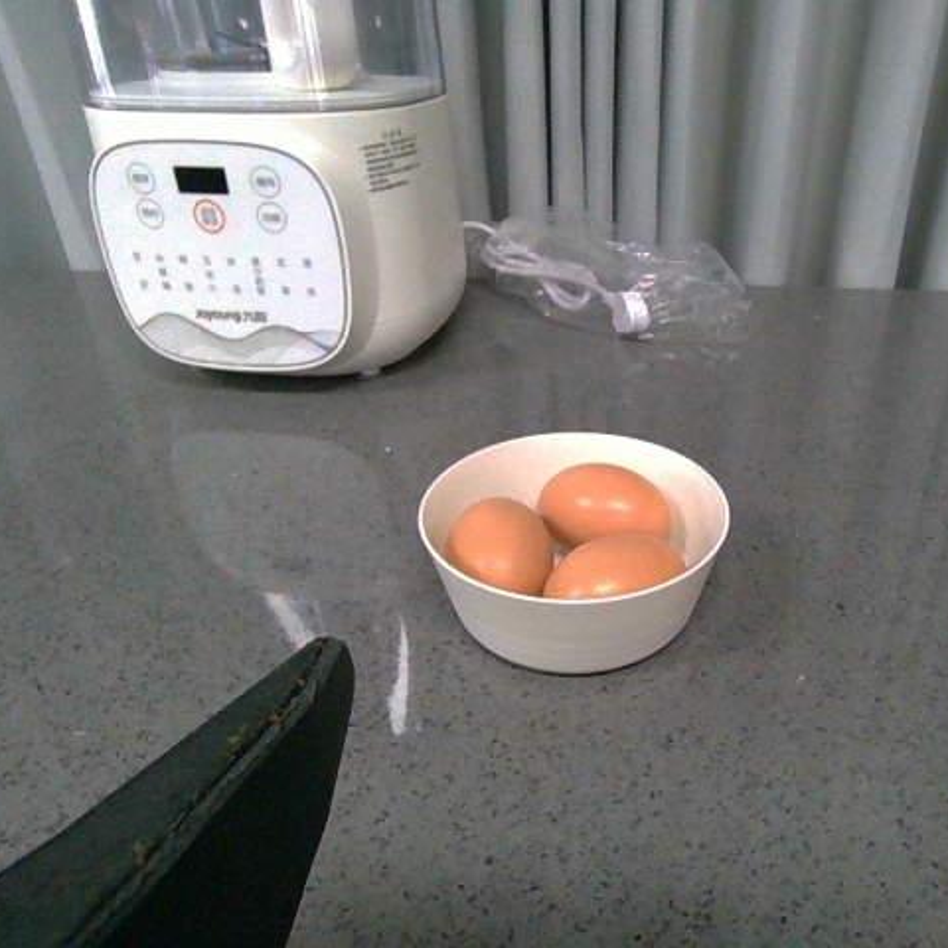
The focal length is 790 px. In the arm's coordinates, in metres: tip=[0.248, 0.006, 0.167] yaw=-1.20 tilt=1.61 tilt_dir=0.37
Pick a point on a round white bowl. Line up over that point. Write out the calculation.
Round white bowl: at (573, 623)
Spot straight below the gripper: below the picture
Error right in the picture ≈ -0.016 m
Error up in the picture ≈ 0.133 m
Picture right, in the arm's axes = (cos(yaw), sin(yaw)) = (cos(-1.20), sin(-1.20)) = (0.362, -0.932)
Picture up, in the arm's axes = (-sin(yaw), cos(yaw)) = (0.932, 0.362)
Move = error right × picture right + error up × picture up = -0.016 × (0.362, -0.932) + 0.133 × (0.932, 0.362) = (0.118, 0.063) m
Goal = tip + move = (0.248, 0.006) + (0.118, 0.063) = (0.366, 0.069) m
Distance to move = √(0.118² + 0.063²) = 0.134 m
Already lined up (within 0.02 m)? 0.134 ≥ 0.02, so no
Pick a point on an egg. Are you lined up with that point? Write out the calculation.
Egg: at (603, 500)
Spot straight below the gripper: below the picture
Error right in the picture ≈ -0.005 m
Error up in the picture ≈ 0.206 m
Picture right, in the arm's axes = (cos(yaw), sin(yaw)) = (cos(-1.20), sin(-1.20)) = (0.362, -0.932)
Picture up, in the arm's axes = (-sin(yaw), cos(yaw)) = (0.932, 0.362)
Move = error right × picture right + error up × picture up = -0.005 × (0.362, -0.932) + 0.206 × (0.932, 0.362) = (0.190, 0.079) m
Goal = tip + move = (0.248, 0.006) + (0.190, 0.079) = (0.438, 0.085) m
Distance to move = √(0.190² + 0.079²) = 0.206 m
Lined up (within 0.02 m)? 0.206 ≥ 0.02, so no
